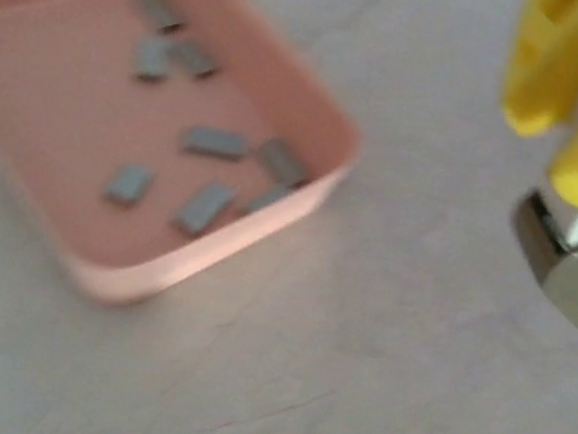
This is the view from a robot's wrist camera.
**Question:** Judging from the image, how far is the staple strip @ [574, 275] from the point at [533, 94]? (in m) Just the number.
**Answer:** 0.051

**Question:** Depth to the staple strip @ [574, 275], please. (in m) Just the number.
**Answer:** 0.152

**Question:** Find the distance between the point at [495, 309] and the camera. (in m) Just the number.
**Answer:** 0.275

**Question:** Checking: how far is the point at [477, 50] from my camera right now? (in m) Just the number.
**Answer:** 0.388

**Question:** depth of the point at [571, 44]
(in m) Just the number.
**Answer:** 0.130

